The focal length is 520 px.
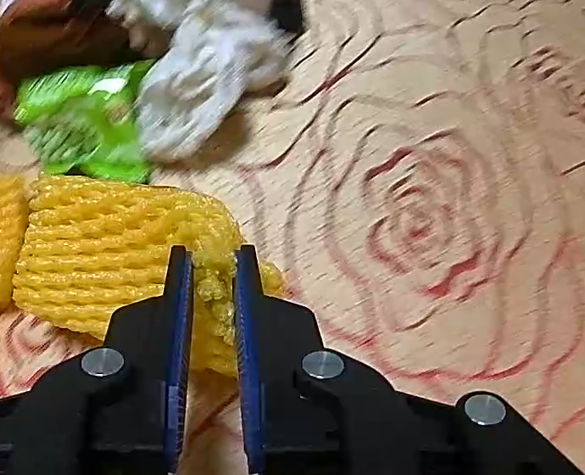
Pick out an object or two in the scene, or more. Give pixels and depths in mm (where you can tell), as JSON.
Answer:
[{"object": "rose-patterned tablecloth", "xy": [472, 217], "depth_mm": 193}, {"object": "yellow foam net", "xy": [116, 251]}, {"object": "green wrapper", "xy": [82, 115], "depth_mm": 187}]

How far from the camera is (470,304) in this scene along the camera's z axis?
6.80 inches

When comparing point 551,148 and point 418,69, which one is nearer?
point 551,148

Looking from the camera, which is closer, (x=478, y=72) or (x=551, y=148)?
(x=551, y=148)

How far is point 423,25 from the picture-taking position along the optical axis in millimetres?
268

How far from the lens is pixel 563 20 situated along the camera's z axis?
0.278m

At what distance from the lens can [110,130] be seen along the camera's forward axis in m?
0.190

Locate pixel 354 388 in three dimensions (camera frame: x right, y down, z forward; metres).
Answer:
(0.010, 0.023, 0.078)

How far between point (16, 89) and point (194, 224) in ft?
0.447

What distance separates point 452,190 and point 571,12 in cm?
19.0

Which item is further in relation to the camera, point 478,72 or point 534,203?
point 478,72

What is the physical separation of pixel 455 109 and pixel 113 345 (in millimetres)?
193

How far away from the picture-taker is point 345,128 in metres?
0.220

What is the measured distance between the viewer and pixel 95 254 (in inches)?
5.20

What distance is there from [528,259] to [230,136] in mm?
131

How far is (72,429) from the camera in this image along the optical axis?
63mm

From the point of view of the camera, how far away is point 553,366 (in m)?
0.158

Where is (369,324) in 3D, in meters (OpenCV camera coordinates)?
(0.025, 0.029, 0.169)
